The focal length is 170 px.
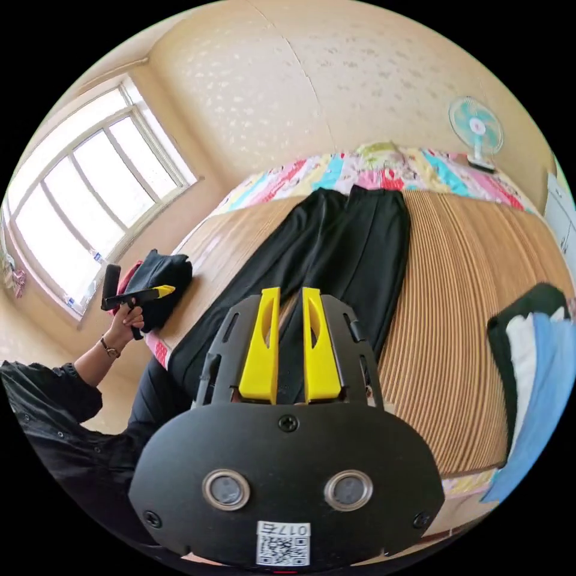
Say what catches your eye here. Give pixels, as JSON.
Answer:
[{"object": "fan", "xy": [477, 126]}, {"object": "window", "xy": [90, 192]}, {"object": "pants", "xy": [348, 251]}]

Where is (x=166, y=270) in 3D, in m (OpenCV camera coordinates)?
(-0.510, -0.093, 0.574)

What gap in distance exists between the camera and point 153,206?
1.337 meters

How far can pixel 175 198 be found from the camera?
4.649ft

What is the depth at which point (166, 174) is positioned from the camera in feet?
4.473

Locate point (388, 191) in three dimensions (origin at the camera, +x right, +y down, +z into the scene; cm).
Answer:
(38.3, -39.7, 51.1)

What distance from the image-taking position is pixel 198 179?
60.67 inches

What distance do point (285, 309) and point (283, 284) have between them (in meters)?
0.078

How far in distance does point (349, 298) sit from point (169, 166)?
2.399m

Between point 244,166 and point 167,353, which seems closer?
point 167,353

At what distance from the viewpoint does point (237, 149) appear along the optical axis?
1.364 meters

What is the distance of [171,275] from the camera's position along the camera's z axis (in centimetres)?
59.4

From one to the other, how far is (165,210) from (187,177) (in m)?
0.545

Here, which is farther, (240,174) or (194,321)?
(240,174)

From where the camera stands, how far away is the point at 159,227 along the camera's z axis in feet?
4.481

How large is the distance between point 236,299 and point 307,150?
1.486 meters

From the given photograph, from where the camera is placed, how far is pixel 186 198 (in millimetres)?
1515
